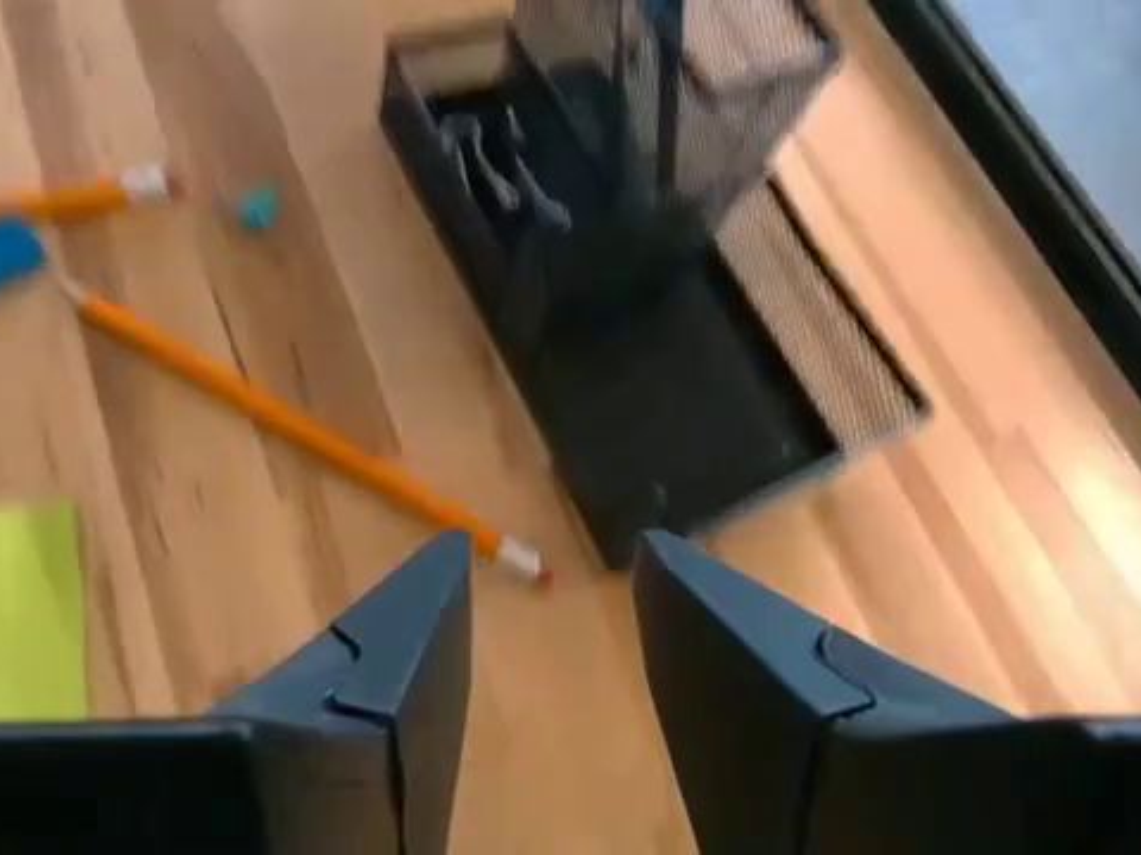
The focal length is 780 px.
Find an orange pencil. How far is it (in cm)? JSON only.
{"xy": [105, 317], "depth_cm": 24.9}
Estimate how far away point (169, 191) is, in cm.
27.6
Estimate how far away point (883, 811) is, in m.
0.052
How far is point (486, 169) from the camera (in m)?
0.274
